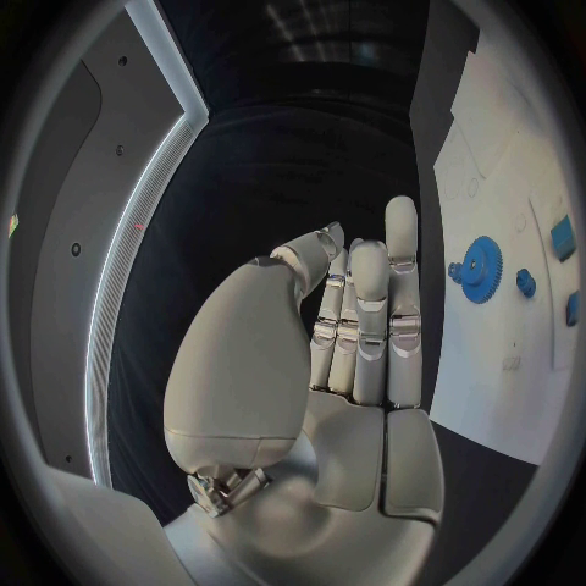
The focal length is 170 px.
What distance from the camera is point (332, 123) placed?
80.0cm

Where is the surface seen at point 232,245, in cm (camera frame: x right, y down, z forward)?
(-29.7, -18.1, 74.0)

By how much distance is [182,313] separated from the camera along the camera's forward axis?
0.72m

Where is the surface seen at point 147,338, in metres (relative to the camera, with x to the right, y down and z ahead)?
(-0.879, 0.211, 0.743)

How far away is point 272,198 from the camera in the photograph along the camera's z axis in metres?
0.75

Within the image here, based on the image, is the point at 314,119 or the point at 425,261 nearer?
the point at 425,261

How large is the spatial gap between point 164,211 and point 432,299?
56.78 inches

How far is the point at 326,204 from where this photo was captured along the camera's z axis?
697 millimetres

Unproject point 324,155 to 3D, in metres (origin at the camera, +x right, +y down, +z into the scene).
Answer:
(0.149, -0.583, 0.758)

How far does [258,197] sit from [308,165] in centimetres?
28.8

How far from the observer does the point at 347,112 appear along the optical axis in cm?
80.3

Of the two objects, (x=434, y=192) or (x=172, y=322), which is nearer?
(x=434, y=192)

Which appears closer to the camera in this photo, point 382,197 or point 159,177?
point 382,197

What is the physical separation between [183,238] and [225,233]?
0.992ft

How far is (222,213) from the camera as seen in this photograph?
79.4 cm

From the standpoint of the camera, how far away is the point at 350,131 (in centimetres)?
76.8

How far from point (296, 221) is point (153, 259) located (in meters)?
0.94

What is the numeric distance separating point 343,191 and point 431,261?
1.827ft

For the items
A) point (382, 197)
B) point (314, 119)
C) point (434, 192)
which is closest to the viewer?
point (434, 192)

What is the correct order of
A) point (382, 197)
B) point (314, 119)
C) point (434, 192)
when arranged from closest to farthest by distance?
point (434, 192) → point (382, 197) → point (314, 119)

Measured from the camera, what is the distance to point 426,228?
0.28 m

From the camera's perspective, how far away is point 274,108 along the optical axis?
0.93 meters

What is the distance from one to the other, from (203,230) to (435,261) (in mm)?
966
